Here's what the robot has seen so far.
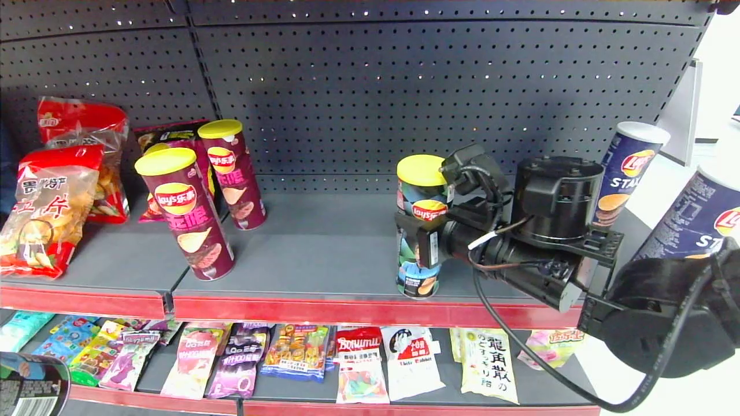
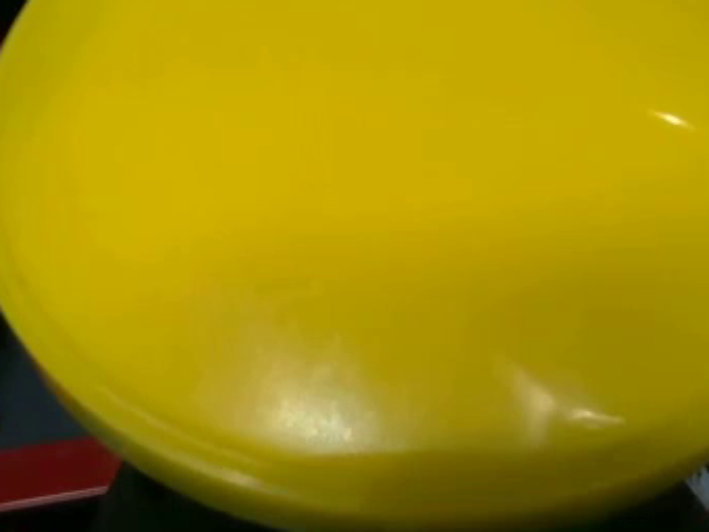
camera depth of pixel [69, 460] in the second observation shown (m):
0.42
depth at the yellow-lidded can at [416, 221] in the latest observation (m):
0.06
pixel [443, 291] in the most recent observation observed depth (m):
0.06
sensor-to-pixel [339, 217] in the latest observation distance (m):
0.06
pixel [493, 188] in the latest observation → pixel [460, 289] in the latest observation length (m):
0.01
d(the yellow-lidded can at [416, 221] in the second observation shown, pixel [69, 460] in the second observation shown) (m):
0.42
